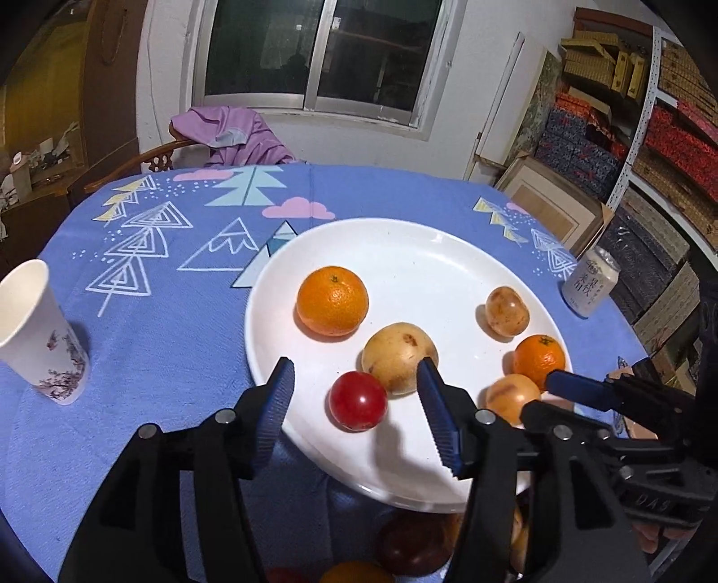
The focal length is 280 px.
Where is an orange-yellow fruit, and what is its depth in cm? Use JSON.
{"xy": [332, 298], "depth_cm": 16.5}
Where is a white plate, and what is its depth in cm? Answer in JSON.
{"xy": [422, 276], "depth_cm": 25.7}
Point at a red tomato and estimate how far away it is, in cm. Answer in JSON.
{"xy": [357, 397], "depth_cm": 13.1}
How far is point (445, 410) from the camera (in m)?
0.08
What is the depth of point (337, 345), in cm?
18.5
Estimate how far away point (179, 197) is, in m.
0.30
